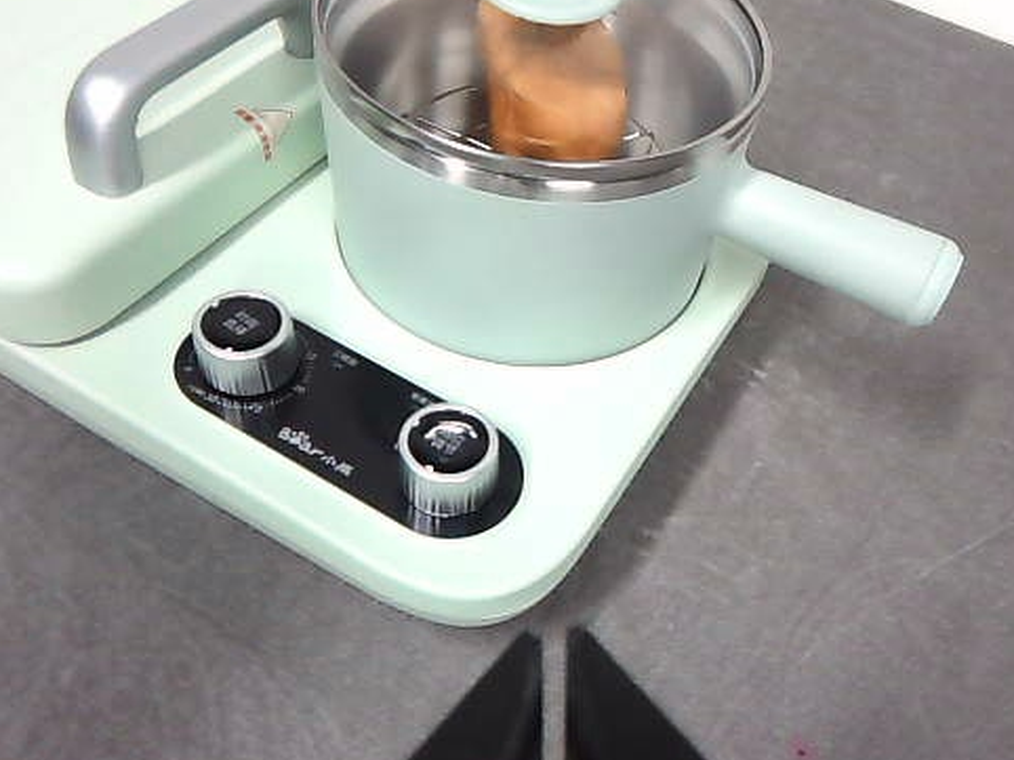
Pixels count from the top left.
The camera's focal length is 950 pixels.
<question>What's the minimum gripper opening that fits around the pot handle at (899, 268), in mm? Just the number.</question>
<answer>28</answer>
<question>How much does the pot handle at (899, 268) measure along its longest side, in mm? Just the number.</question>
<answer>80</answer>
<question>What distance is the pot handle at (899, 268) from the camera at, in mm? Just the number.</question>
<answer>317</answer>
